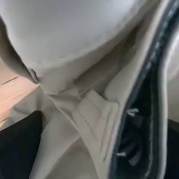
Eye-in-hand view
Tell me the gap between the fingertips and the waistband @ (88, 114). 25 mm.
